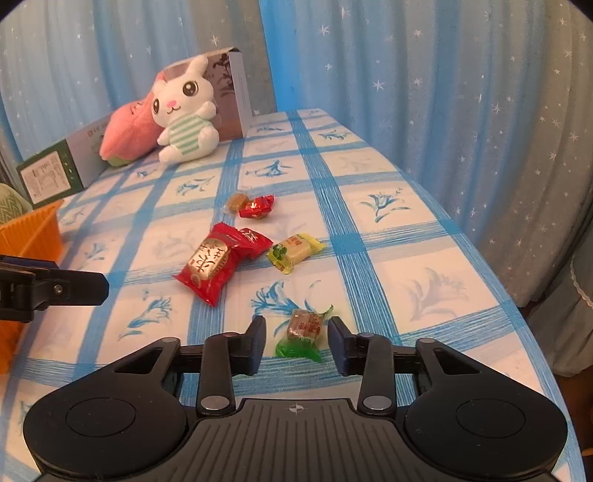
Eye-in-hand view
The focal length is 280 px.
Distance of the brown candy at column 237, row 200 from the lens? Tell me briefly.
Maybe 307 mm.
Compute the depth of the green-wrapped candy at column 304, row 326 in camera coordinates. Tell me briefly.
Roughly 173 mm.
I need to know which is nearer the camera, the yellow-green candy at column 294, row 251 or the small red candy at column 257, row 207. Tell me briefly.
That would be the yellow-green candy.
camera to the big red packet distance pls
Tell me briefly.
Close to 211 mm.
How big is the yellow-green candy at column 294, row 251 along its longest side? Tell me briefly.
Looks like 43 mm.
